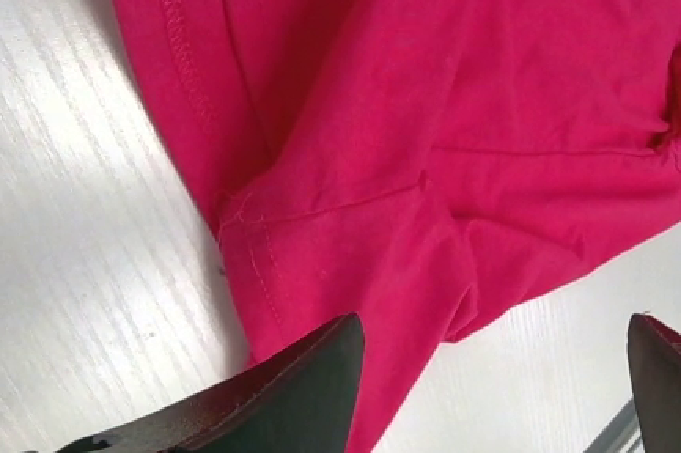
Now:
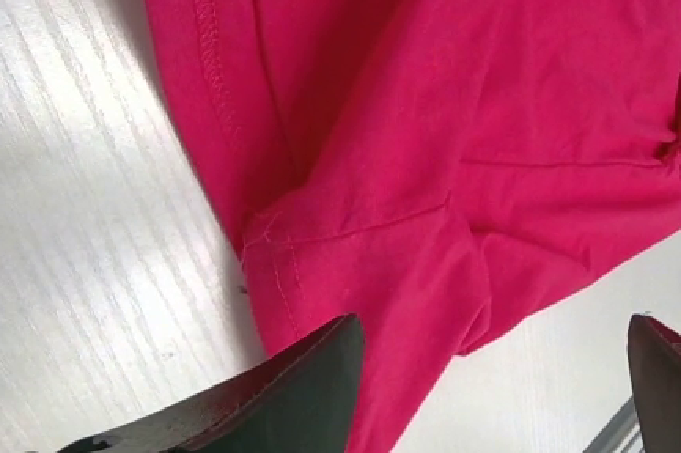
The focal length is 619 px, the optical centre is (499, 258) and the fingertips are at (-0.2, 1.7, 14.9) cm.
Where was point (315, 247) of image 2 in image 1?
[288, 226]
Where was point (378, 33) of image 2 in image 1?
[345, 19]
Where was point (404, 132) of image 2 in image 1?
[373, 113]
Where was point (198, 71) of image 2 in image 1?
[168, 56]
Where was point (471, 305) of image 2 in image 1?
[455, 289]
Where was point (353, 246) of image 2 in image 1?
[325, 225]
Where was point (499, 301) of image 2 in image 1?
[487, 287]
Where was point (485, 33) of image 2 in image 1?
[456, 19]
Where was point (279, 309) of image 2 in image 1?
[255, 288]
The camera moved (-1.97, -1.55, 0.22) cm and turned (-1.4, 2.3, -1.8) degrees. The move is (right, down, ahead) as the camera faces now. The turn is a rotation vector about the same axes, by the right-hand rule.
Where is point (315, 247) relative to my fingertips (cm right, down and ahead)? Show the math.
Match in image 1: (288, 226)
Lens distortion: small
With the camera's turn undone = (288, 226) rotated by (1.4, -2.3, 1.8) degrees = (261, 203)
Parallax in x = 261 - 315 = -54 px
Pixels from centre = 261 - 499 = -238 px
Depth = (focal length * move right - pixels from centre * move ahead) / parallax = (619 * (-1.97) - (-238) * 0.22) / (-54) = (-1219.43 - (-52.36)) / (-54) = -1167.07 / (-54) = 21.6 cm
Right of the camera = (x - centre x) * depth / focal length = (315 - 499) * 21.6 / 619 = -6.4 cm
Down from the camera = (y - centre y) * depth / focal length = (247 - 258) * 21.6 / 619 = -0.4 cm
Offset = (right, down, depth) - fingertips = (-6.4, -0.4, 21.6) - (-0.2, 1.7, 14.9) = (-6.2, -2.1, 6.7) cm
Between the fingers? no
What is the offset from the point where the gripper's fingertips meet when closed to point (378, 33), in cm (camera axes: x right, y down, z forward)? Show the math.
Match in image 1: (345, 19)
Lens distortion: small
With the camera's turn undone = (345, 19) rotated by (1.4, -2.3, 1.8) degrees = (325, -6)
Parallax in x = 325 - 378 = -53 px
Pixels from centre = 325 - 499 = -174 px
Depth = (focal length * move right - pixels from centre * move ahead) / parallax = (619 * (-1.97) - (-174) * 0.22) / (-53) = (-1219.43 - (-38.28)) / (-53) = -1181.15 / (-53) = 22.3 cm
Right of the camera = (x - centre x) * depth / focal length = (378 - 499) * 22.3 / 619 = -4.4 cm
Down from the camera = (y - centre y) * depth / focal length = (33 - 258) * 22.3 / 619 = -8.1 cm
Offset = (right, down, depth) - fingertips = (-4.4, -8.1, 22.3) - (-0.2, 1.7, 14.9) = (-4.2, -9.8, 7.4) cm
Between the fingers? no
